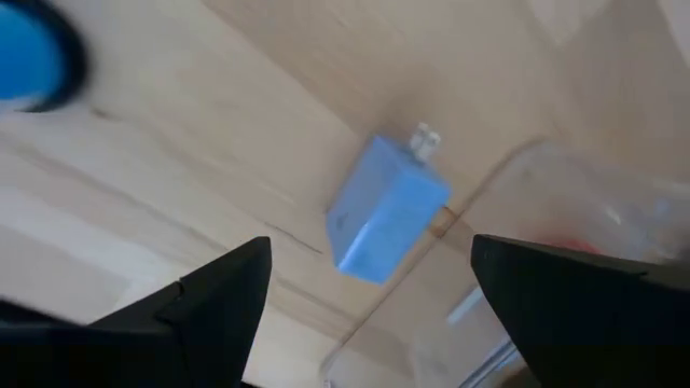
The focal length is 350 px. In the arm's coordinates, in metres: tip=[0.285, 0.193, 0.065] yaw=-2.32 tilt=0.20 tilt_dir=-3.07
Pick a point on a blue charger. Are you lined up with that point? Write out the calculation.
Blue charger: pixel (385, 220)
Going straight down, the gripper lands at: (342, 155)
Error right in the image ~ 0.012 m
Error up in the image ~ -0.012 m
Image right, in the arm's axes = (cos(yaw), sin(yaw)) = (cos(-2.32), sin(-2.32)) = (-0.681, -0.732)
Image up, in the arm's axes = (-sin(yaw), cos(yaw)) = (0.732, -0.681)
Move = error right * image right + error up * image up = 0.012 * (-0.681, -0.732) + (-0.012) * (0.732, -0.681) = (-0.017, -0.001) m
Goal = tip + move = (0.285, 0.193) + (-0.017, -0.001) = (0.268, 0.192) m
Distance to move = sqrt((-0.017)**2 + (-0.001)**2) = 0.017 m
Lined up (within 0.02 m)? 0.017 < 0.02, so yes
